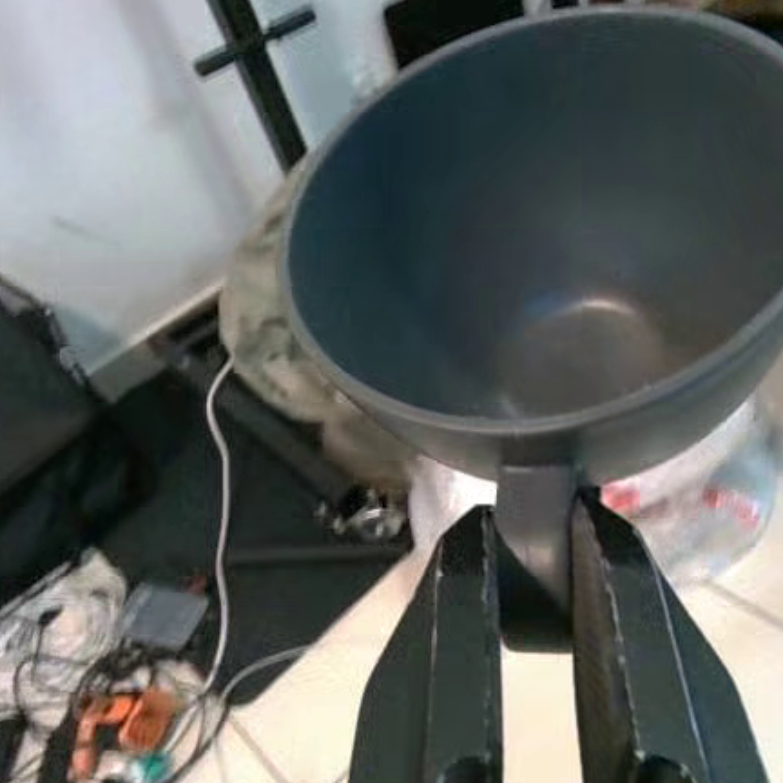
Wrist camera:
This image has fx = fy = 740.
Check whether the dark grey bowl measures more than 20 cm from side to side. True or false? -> false
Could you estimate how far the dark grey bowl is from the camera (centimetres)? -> 16.6 cm
